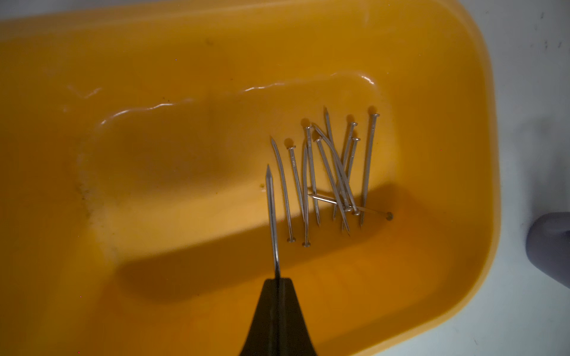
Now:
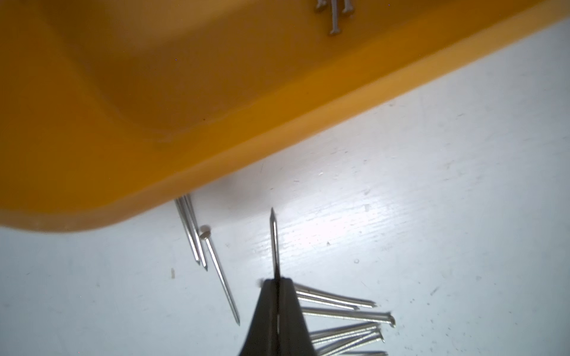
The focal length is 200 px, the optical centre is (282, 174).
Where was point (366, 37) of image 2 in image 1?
[319, 264]
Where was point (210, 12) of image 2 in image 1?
[220, 259]
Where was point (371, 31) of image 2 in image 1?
[322, 260]
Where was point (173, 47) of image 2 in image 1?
[192, 280]
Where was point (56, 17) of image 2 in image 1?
[108, 271]
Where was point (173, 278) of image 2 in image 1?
out of view
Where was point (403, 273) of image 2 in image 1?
out of view
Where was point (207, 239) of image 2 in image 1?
out of view
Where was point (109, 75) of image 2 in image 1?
[141, 302]
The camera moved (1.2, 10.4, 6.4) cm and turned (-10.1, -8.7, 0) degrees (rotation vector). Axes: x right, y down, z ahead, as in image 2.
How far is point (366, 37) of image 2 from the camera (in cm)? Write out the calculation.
Same point in image 1: (319, 264)
Lens distortion: small, but non-square pixels can throw off triangulation
Depth ≈ 10.0 cm
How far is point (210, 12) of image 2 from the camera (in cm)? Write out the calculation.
Same point in image 1: (220, 259)
Lens distortion: small, but non-square pixels can throw off triangulation
Depth ≈ 9.6 cm
